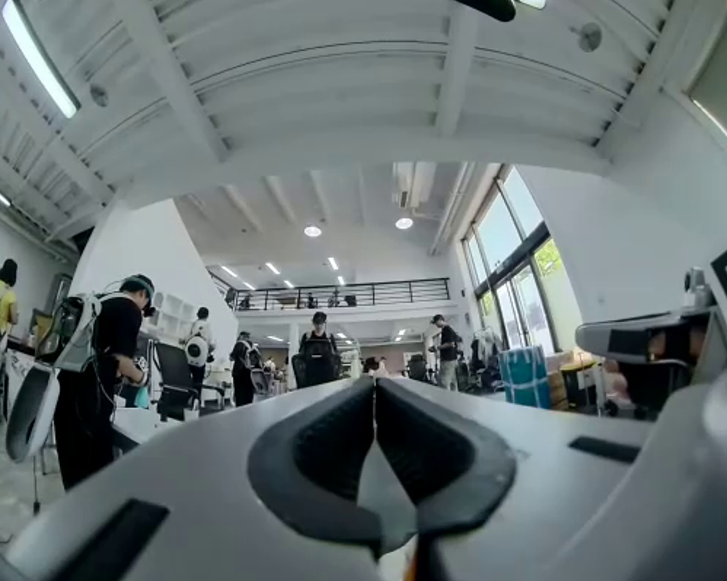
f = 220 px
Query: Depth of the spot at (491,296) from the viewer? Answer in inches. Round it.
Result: approximately 200 in
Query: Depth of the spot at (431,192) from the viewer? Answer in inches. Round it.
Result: approximately 223 in
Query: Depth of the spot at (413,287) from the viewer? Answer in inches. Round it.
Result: approximately 270 in
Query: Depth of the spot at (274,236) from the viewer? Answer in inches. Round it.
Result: approximately 276 in
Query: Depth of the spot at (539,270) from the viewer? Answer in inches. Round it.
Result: approximately 135 in
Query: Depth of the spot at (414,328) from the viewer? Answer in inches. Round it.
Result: approximately 280 in
